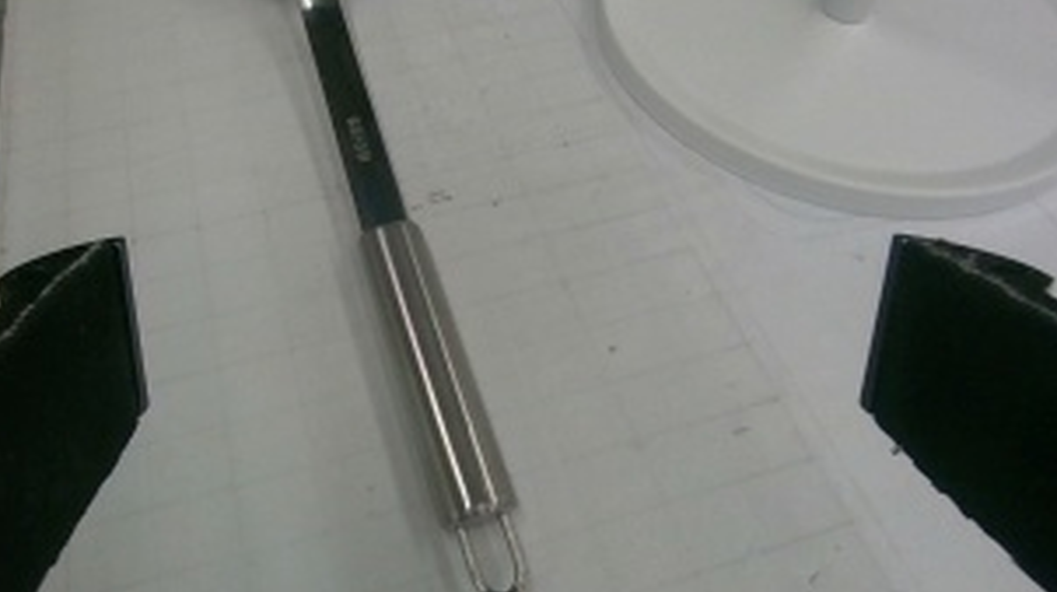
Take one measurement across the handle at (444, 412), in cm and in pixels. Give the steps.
Real size ~ 1.9 cm
Opposite edges: (421, 420), (482, 402)
Size in the image = sqrt((482 - 421)**2 + (420 - 402)**2) = 64 px
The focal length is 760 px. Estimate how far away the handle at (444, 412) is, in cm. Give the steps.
Distance = focal length * real size / size in the image = 760 * 1.9 / 64 = 22.6 cm
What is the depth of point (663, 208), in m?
0.279
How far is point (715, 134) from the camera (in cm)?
28.5
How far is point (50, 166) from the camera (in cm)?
29.5
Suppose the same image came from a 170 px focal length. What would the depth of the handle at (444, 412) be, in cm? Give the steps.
Distance = focal length * real size / size in the image = 170 * 1.9 / 64 = 5.0 cm
